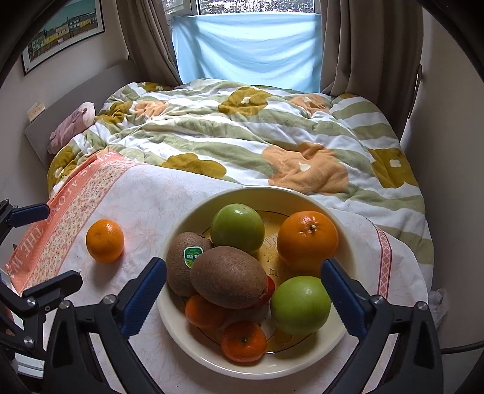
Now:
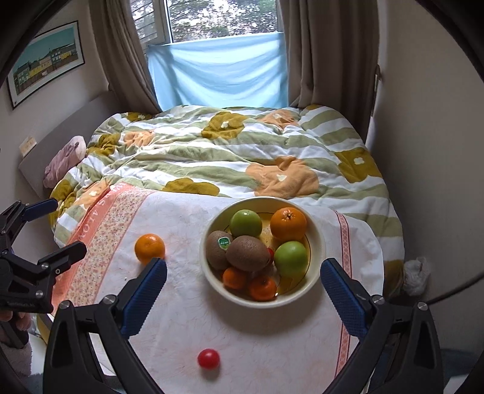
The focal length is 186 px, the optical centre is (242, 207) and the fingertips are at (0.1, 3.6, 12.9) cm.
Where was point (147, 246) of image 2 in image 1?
[97, 237]
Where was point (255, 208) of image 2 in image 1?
[261, 202]
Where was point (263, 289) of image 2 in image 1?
[241, 350]
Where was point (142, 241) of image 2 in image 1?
[93, 229]
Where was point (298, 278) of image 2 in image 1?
[305, 334]
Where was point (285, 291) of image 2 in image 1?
[280, 348]
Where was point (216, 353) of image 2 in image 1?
out of view
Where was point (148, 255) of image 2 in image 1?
[98, 251]
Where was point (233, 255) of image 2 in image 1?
[203, 279]
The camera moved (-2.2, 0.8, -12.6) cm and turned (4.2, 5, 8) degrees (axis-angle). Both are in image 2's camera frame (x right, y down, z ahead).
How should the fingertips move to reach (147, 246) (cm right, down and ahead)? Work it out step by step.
In image 1: (97, 237)
Lens distortion: too large to triangulate
Estimated depth ~ 28.0 cm
Right of the camera ~ -16.0 cm
Down from the camera ~ 6.6 cm
From the fingertips = (right, down, depth) - fingertips = (-16.0, 6.6, 28.0) - (0.1, 3.6, 12.9) = (-16.1, 3.0, 15.1) cm
Would the fingertips close on that exact spot? no
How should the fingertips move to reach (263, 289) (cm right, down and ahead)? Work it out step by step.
In image 1: (241, 350)
Lens distortion: too large to triangulate
Estimated depth ~ 23.1 cm
Right of the camera ~ 2.8 cm
Down from the camera ~ 11.0 cm
From the fingertips = (right, down, depth) - fingertips = (2.8, 11.0, 23.1) - (0.1, 3.6, 12.9) = (2.7, 7.4, 10.2) cm
Would the fingertips close on that exact spot? no
